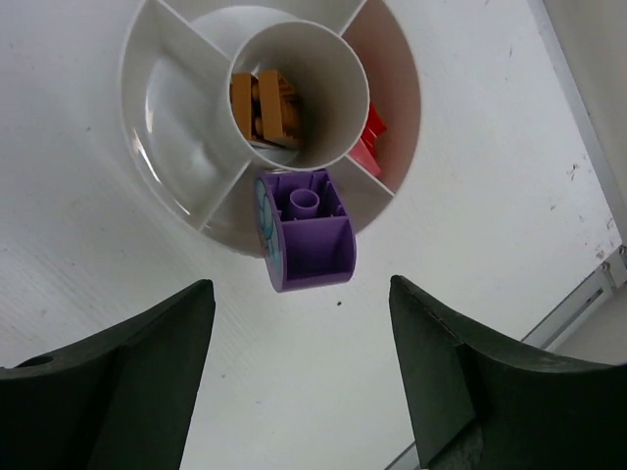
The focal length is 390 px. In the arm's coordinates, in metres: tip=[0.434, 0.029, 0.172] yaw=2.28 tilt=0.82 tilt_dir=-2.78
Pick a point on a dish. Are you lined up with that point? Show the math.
Dish: pixel (176, 108)
Spot straight below the gripper: (293, 281)
Error right in the picture ≈ -0.041 m
Error up in the picture ≈ 0.093 m
Picture right, in the arm's axes = (cos(yaw), sin(yaw)) = (cos(2.28), sin(2.28)) = (-0.651, 0.759)
Picture up, in the arm's axes = (-sin(yaw), cos(yaw)) = (-0.759, -0.651)
Move = error right × picture right + error up × picture up = -0.041 × (-0.651, 0.759) + 0.093 × (-0.759, -0.651) = (-0.044, -0.092) m
Target = tip + move = (0.434, 0.029) + (-0.044, -0.092) = (0.390, -0.063) m
Distance to move = √((-0.044)² + (-0.092)²) = 0.102 m
Lined up (within 0.02 m)? 0.102 ≥ 0.02, so no
